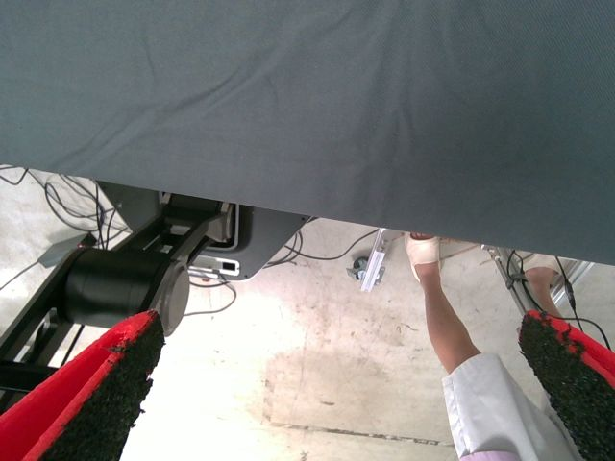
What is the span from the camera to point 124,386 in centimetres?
7.6

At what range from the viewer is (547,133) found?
0.758ft

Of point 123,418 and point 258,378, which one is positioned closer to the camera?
point 123,418

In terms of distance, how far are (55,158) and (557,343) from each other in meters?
0.307

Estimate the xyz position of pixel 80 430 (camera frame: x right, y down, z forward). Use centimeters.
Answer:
(-3.9, 3.3, 6.2)

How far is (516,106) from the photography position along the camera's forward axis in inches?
8.77

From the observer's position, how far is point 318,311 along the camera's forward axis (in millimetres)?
1584

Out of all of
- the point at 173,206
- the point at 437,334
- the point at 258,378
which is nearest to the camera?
the point at 173,206

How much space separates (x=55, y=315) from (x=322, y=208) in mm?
459

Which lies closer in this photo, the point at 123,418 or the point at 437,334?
the point at 123,418

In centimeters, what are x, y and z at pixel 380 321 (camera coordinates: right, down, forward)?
(30.7, 36.4, 161.0)

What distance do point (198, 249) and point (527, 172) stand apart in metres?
0.689

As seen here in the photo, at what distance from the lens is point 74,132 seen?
0.249 meters

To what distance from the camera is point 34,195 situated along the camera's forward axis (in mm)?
1223

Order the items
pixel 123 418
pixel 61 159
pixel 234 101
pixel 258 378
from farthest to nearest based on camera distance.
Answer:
pixel 258 378 → pixel 61 159 → pixel 234 101 → pixel 123 418

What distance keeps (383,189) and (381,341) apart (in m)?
1.544

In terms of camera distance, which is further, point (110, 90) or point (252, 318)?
point (252, 318)

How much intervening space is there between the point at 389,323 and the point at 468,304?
0.345 m

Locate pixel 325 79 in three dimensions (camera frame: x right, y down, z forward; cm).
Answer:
(1.0, -9.5, 22.1)

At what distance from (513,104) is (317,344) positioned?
5.290 feet

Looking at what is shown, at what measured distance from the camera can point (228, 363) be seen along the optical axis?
6.037 ft

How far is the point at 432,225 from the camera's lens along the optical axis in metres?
0.275

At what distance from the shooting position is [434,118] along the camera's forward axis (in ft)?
0.756
